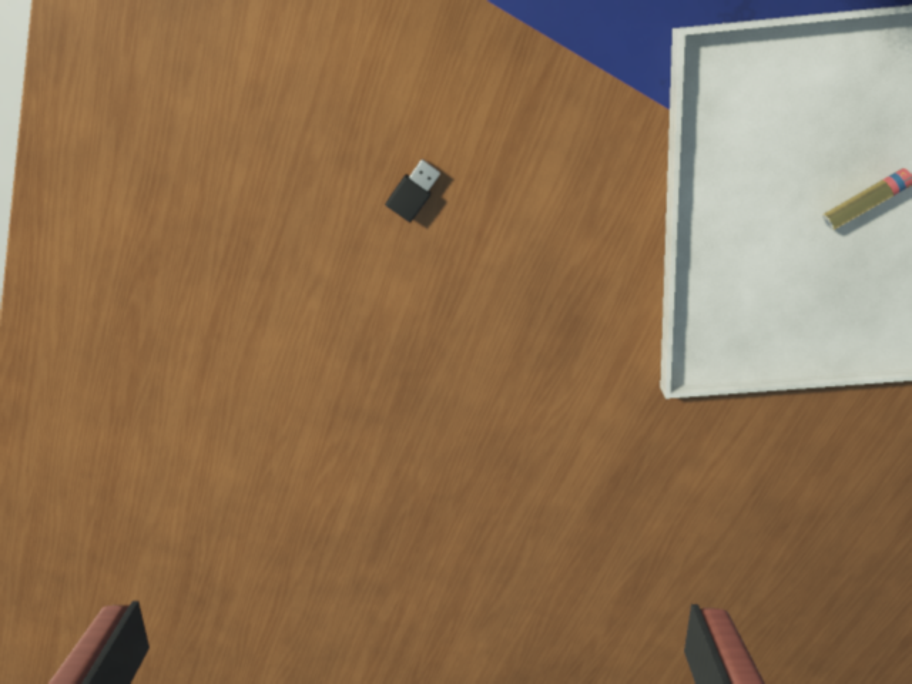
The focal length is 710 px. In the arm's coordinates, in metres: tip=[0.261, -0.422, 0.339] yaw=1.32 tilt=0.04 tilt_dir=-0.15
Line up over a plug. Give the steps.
Plug: pixel (412, 191)
Going straight down, the gripper lands at: (449, 208)
Gap right in the picture ≈ -0.019 m
Gap up in the picture ≈ 0.012 m
Picture right, in the arm's axes = (cos(yaw), sin(yaw)) = (cos(1.32), sin(1.32)) = (0.248, 0.969)
Picture up, in the arm's axes = (-sin(yaw), cos(yaw)) = (-0.969, 0.248)
Move = gap right × picture right + gap up × picture up = -0.019 × (0.248, 0.969) + 0.012 × (-0.969, 0.248) = (-0.016, -0.015) m
Target = tip + move = (0.261, -0.422) + (-0.016, -0.015) = (0.245, -0.437) m
Length of the move = √((-0.016)² + (-0.015)²) = 0.022 m
Lined up already (within 0.02 m)? 0.022 ≥ 0.02, so no
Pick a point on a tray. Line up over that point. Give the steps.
Tray: pixel (765, 198)
Going straight down, the gripper lands at: (449, 208)
Gap right in the picture ≈ 0.170 m
Gap up in the picture ≈ 0.005 m
Picture right, in the arm's axes = (cos(yaw), sin(yaw)) = (cos(1.32), sin(1.32)) = (0.248, 0.969)
Picture up, in the arm's axes = (-sin(yaw), cos(yaw)) = (-0.969, 0.248)
Move = gap right × picture right + gap up × picture up = 0.170 × (0.248, 0.969) + 0.005 × (-0.969, 0.248) = (0.037, 0.166) m
Target = tip + move = (0.261, -0.422) + (0.037, 0.166) = (0.298, -0.256) m
Length of the move = √(0.037² + 0.166²) = 0.170 m
Lined up already (within 0.02 m)? 0.170 ≥ 0.02, so no
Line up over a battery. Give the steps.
Battery: pixel (868, 198)
Going straight down, the gripper lands at: (449, 208)
Gap right in the picture ≈ 0.219 m
Gap up in the picture ≈ 0.008 m
Picture right, in the arm's axes = (cos(yaw), sin(yaw)) = (cos(1.32), sin(1.32)) = (0.248, 0.969)
Picture up, in the arm's axes = (-sin(yaw), cos(yaw)) = (-0.969, 0.248)
Move = gap right × picture right + gap up × picture up = 0.219 × (0.248, 0.969) + 0.008 × (-0.969, 0.248) = (0.047, 0.214) m
Target = tip + move = (0.261, -0.422) + (0.047, 0.214) = (0.308, -0.208) m
Length of the move = √(0.047² + 0.214²) = 0.219 m
Lined up already (within 0.02 m)? 0.219 ≥ 0.02, so no
